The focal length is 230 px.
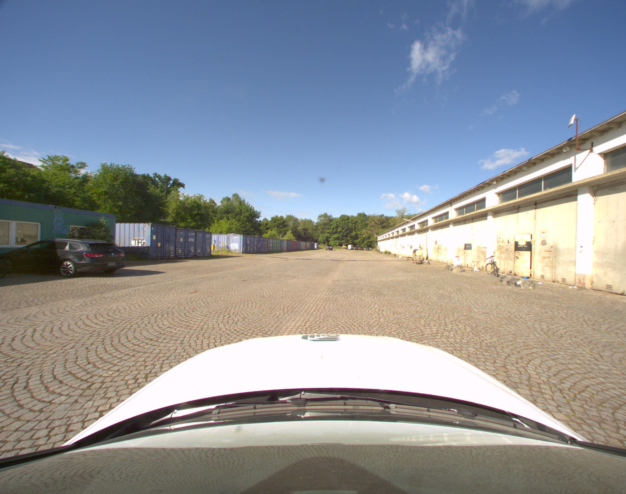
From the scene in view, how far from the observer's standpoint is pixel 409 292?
7.71 metres

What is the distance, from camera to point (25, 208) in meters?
10.6

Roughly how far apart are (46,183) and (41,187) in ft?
5.49

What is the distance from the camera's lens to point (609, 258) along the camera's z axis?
7.84 m

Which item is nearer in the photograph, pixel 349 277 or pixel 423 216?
pixel 349 277

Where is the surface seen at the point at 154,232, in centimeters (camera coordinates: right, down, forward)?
(-1212, -96, 1742)

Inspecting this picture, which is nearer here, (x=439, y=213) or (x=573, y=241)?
(x=573, y=241)

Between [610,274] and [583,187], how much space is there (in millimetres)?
3215

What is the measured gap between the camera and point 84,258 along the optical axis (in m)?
8.89

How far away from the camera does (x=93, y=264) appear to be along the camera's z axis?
29.9 feet

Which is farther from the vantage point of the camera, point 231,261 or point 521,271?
point 231,261

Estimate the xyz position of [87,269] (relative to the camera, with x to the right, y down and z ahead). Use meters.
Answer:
(-8.80, 0.90, 8.97)

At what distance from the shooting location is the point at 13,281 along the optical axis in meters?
7.57

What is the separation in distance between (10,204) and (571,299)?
21.3 m

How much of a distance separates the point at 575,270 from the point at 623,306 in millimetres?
3330

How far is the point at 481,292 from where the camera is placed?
7.76 metres

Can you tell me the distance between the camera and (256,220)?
76907 mm

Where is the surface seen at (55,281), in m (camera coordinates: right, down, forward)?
(-8.77, 1.20, 7.83)

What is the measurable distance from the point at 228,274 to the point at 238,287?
3.67 meters

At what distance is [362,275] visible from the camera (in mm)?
12304

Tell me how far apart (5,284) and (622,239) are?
19.1 m

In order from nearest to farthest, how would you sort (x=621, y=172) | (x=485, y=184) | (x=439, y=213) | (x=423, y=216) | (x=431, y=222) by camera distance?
(x=621, y=172)
(x=485, y=184)
(x=439, y=213)
(x=431, y=222)
(x=423, y=216)

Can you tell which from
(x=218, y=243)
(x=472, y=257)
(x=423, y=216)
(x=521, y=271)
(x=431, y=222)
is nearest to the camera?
(x=521, y=271)
